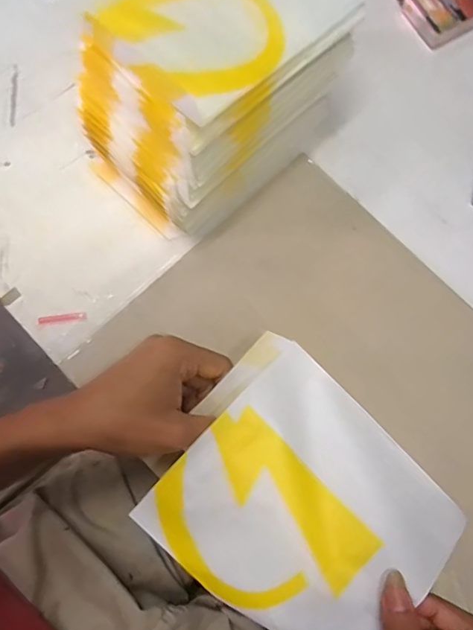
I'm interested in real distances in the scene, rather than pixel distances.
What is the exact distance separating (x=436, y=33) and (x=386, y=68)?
0.053 meters

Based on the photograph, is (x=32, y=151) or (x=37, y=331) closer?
(x=37, y=331)

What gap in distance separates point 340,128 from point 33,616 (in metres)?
0.497

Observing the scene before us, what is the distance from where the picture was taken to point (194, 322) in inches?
16.72

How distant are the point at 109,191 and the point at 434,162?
296 mm

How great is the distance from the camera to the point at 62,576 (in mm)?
429

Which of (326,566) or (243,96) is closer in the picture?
(326,566)

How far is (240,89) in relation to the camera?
13.36 inches

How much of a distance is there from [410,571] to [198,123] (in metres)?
0.316

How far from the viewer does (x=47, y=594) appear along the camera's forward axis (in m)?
0.425

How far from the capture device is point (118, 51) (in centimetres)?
34.3

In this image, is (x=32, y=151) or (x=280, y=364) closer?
(x=280, y=364)

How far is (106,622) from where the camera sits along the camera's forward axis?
41.6cm

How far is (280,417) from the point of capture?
33.2cm

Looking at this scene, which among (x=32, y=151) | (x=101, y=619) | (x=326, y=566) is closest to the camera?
(x=326, y=566)

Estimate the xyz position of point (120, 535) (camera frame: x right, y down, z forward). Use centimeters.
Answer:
(-10.8, 20.5, 45.7)

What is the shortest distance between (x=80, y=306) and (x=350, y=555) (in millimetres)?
288

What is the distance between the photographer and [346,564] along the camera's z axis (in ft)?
0.999

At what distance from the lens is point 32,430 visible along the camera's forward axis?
31.6 centimetres

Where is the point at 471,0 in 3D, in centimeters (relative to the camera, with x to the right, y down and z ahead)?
(22.0, -29.4, 48.3)

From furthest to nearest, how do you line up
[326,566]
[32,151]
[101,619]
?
[32,151], [101,619], [326,566]

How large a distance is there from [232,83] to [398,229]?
192 millimetres

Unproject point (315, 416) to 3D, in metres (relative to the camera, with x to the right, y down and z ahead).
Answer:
(0.053, 0.069, 0.331)
